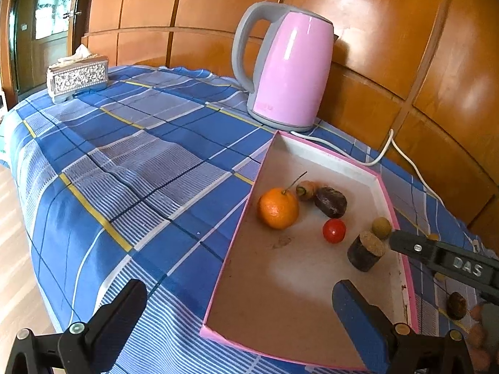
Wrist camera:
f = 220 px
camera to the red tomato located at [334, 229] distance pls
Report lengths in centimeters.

20.4

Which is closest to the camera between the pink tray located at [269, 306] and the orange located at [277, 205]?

pink tray

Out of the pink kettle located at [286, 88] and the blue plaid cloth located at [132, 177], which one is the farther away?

pink kettle

